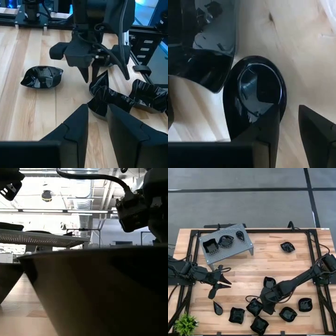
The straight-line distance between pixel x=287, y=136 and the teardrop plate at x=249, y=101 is 44 mm.
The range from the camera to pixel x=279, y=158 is 130 mm.
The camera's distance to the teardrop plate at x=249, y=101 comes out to 117 mm.
